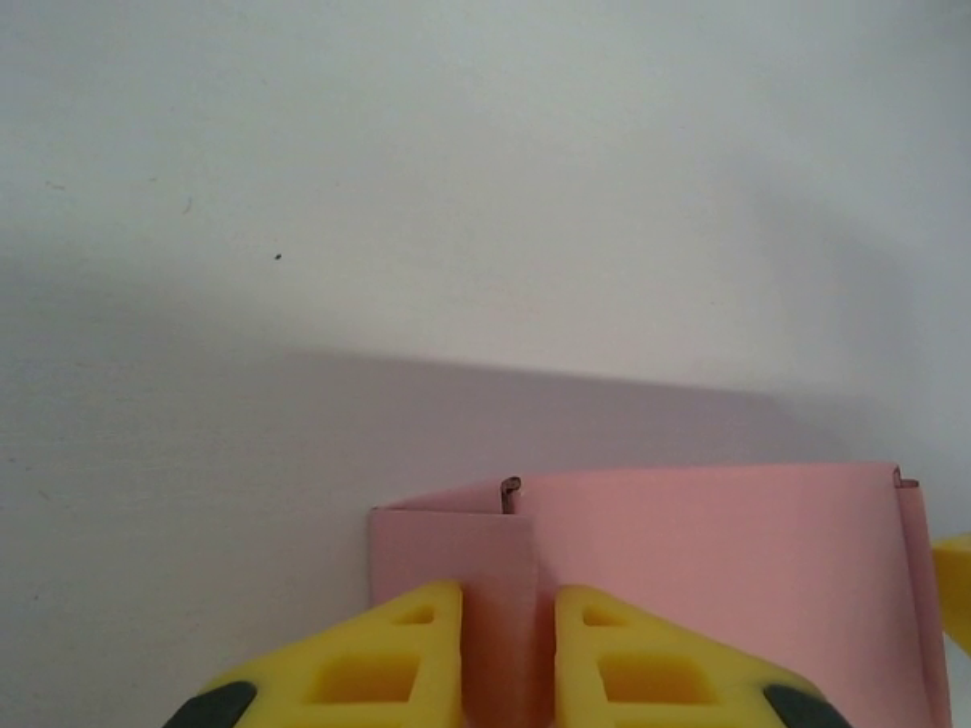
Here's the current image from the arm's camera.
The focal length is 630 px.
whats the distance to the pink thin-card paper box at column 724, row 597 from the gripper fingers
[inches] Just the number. 2
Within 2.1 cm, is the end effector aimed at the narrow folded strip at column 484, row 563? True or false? True
